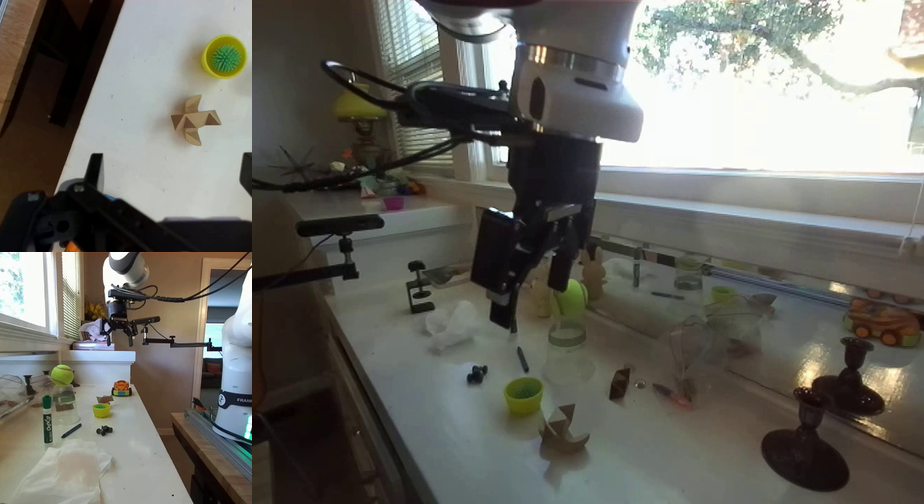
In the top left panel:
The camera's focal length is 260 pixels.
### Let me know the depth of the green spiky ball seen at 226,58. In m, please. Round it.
0.34

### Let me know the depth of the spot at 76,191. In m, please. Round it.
0.11

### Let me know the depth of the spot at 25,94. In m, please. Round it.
1.08

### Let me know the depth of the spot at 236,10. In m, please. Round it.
0.36

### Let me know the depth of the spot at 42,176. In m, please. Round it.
1.14

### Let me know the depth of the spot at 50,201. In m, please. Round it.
0.11

